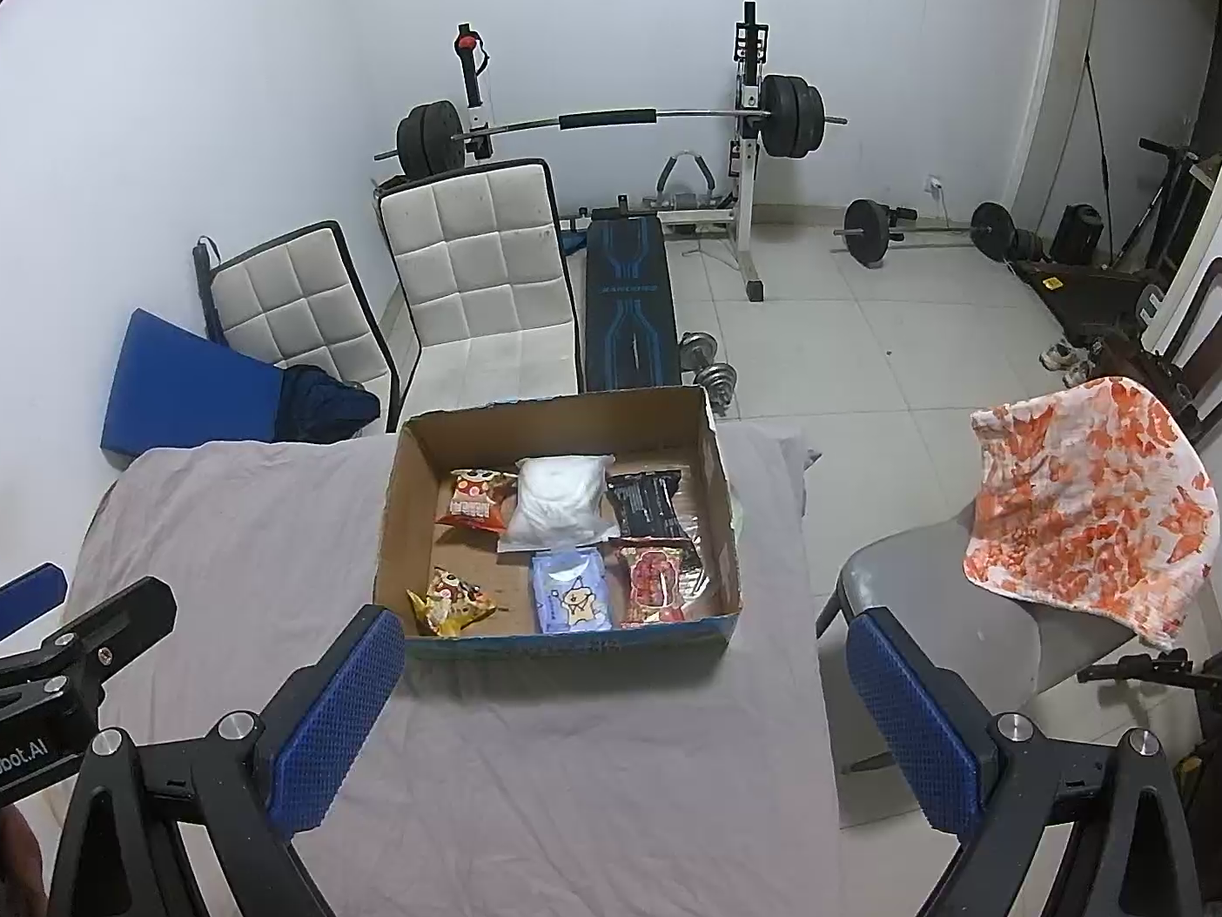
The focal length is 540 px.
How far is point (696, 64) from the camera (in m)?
1.66
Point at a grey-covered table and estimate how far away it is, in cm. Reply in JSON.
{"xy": [559, 781], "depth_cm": 44.2}
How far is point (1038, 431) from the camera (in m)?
0.70
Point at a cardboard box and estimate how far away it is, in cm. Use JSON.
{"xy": [720, 476], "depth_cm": 51.8}
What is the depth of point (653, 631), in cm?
43.9
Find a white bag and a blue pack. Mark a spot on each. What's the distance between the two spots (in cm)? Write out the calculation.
White bag: at (559, 507), depth ~ 55.5 cm
Blue pack: at (572, 589), depth ~ 52.9 cm
Difference in the image plane ~ 8.3 cm
Depth difference = 55.5 - 52.9 = 2.6 cm
Distance = sqrt(difference in the image plane**2 + depth difference**2) = sqrt(8.3**2 + 2.6**2) = 8.7 cm
